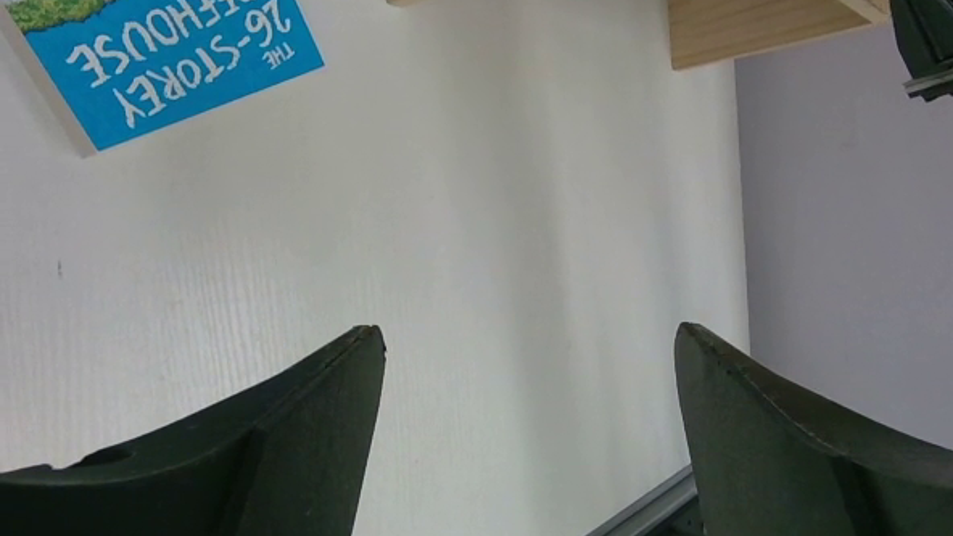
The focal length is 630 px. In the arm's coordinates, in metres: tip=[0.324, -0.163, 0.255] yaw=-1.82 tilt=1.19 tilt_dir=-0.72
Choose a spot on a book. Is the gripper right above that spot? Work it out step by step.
Book: at (152, 5)
Spot straight below the gripper: (167, 334)
Gap right in the picture ≈ -0.025 m
Gap up in the picture ≈ 0.151 m
Picture right, in the arm's axes = (cos(yaw), sin(yaw)) = (cos(-1.82), sin(-1.82)) = (-0.247, -0.969)
Picture up, in the arm's axes = (-sin(yaw), cos(yaw)) = (0.969, -0.247)
Move = gap right × picture right + gap up × picture up = -0.025 × (-0.247, -0.969) + 0.151 × (0.969, -0.247) = (0.152, -0.013) m
Goal = tip + move = (0.324, -0.163) + (0.152, -0.013) = (0.476, -0.176) m
Length of the move = √(0.152² + (-0.013)²) = 0.153 m
Lined up (within 0.02 m)? 0.153 ≥ 0.02, so no
